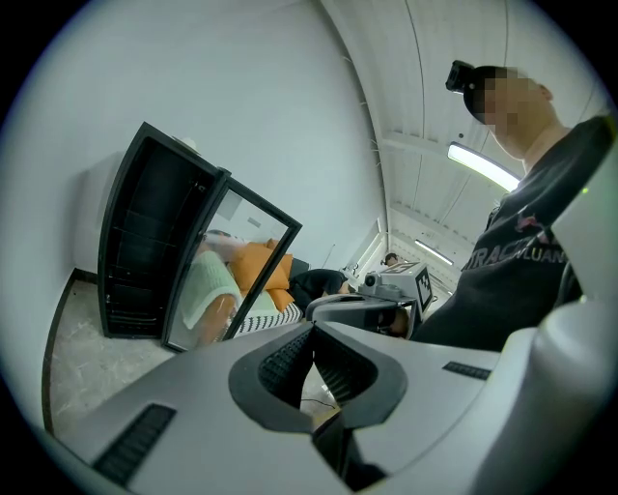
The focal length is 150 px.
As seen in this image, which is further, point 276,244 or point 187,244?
point 276,244

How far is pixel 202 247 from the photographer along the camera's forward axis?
0.50 meters

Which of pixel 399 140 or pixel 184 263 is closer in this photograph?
pixel 184 263

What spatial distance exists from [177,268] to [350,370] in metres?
0.64

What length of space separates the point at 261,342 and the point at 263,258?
1.929 ft

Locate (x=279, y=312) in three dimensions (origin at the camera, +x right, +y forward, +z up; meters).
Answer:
(-0.205, 0.943, -0.445)

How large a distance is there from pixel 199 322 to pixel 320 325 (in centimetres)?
83.8

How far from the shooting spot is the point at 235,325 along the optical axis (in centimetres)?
58.5

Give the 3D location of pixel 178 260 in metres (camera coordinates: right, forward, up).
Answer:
(-0.495, 0.440, -0.047)

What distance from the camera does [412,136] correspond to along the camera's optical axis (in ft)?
5.01

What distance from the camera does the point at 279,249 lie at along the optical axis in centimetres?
62.7

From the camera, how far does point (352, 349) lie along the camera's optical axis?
0.210ft

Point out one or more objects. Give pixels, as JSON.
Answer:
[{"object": "fridge", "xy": [146, 242]}]

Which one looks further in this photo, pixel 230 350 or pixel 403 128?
pixel 403 128

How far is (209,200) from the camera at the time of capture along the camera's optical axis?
1.411 ft

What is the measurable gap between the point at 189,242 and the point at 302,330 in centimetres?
55.5

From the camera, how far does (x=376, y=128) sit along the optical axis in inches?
64.99

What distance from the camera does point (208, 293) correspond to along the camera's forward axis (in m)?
0.57
